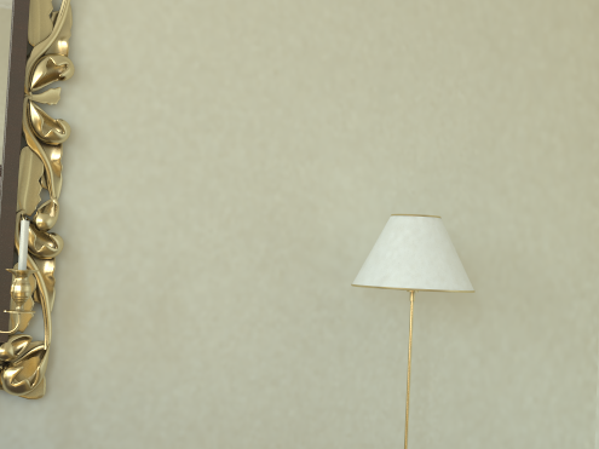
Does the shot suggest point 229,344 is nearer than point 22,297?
No

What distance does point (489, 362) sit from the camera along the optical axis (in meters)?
3.89

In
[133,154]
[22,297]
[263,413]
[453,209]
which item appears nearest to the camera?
[22,297]

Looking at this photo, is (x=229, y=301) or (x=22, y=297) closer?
(x=22, y=297)

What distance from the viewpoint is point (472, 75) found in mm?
3858

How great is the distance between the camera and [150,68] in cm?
321

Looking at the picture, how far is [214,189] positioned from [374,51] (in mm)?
771

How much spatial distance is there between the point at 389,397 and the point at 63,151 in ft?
4.58

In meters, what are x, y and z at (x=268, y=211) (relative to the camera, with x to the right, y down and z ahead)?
(-0.10, -0.04, 3.42)

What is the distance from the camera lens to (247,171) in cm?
338

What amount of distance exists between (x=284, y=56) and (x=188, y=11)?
14.2 inches

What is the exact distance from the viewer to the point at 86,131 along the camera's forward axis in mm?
3111

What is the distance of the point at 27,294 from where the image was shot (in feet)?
8.67

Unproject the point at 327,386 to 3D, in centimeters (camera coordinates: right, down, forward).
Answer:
(9, 53, 354)

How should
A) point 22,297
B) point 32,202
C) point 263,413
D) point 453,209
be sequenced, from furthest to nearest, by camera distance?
1. point 453,209
2. point 263,413
3. point 32,202
4. point 22,297

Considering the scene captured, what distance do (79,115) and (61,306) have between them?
554 mm

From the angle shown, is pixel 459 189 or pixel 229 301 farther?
pixel 459 189

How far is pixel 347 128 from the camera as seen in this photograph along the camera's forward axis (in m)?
3.58

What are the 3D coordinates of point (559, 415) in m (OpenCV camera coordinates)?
(0.98, 0.72, 4.07)

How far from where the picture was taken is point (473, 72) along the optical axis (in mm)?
3860

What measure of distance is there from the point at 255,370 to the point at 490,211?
3.60 ft

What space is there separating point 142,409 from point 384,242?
880mm

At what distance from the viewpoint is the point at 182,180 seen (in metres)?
3.27
